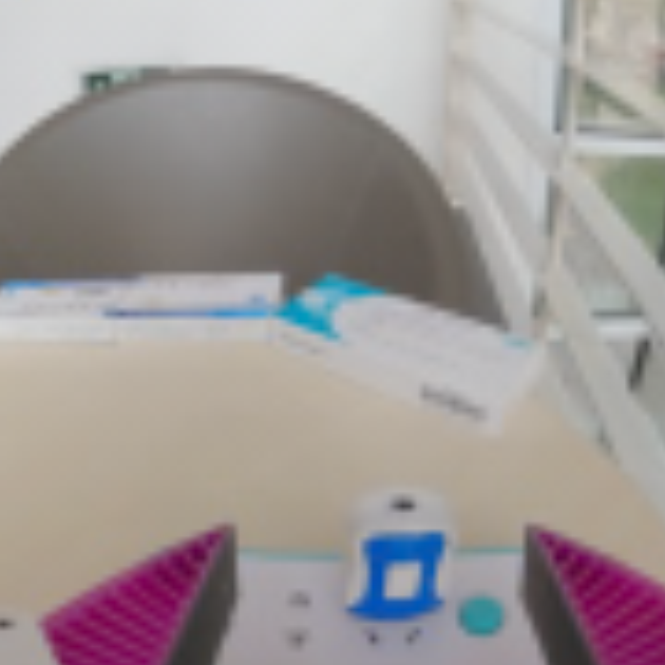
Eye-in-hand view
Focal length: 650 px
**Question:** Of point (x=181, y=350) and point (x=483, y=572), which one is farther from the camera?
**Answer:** Point (x=181, y=350)

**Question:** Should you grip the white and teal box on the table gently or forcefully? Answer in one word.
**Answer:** Gently

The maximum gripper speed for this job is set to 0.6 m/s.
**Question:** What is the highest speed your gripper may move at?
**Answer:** Your gripper may move at up to 0.6 m/s.

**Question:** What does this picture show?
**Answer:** A gripper with magenta ridged pads reaches over a beige table that holds a small white and blue object and some white boxes, with a grey rounded chair back behind it.

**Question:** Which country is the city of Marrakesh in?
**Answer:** Morocco

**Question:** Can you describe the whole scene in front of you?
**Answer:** You are looking across a beige tabletop with a small white object with a blue square outline near your gripper and white boxes with blue and teal markings further back. A large grey rounded chair back stands behind the table against a white wall. On the right there are pale slanted rails beside a window.

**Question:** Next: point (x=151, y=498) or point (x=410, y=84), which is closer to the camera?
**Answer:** Point (x=151, y=498)

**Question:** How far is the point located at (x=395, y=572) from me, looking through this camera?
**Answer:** 19.8 cm

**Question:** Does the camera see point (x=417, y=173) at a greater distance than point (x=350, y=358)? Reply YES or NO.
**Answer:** YES

